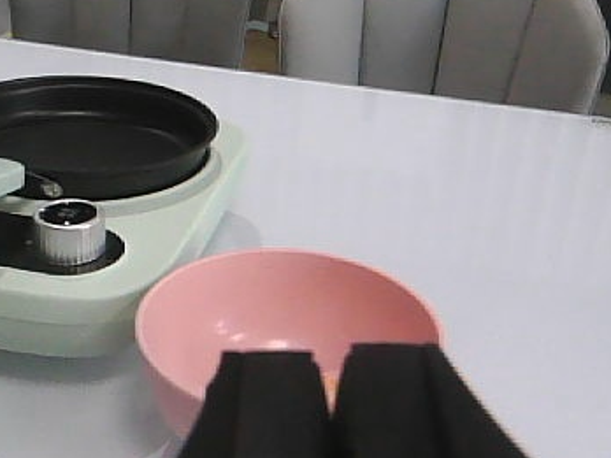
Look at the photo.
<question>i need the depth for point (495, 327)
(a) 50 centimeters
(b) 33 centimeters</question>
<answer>a</answer>
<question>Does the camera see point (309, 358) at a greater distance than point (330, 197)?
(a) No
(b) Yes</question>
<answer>a</answer>
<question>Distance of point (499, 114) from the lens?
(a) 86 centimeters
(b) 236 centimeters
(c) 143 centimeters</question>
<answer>a</answer>
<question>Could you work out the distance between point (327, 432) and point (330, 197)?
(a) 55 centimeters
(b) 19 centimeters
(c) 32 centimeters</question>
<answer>a</answer>
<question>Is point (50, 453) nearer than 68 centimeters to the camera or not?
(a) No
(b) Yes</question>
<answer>b</answer>
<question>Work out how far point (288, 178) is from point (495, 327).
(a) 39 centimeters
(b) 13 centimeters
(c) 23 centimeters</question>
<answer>c</answer>
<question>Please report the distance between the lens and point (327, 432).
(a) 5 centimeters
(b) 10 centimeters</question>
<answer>b</answer>
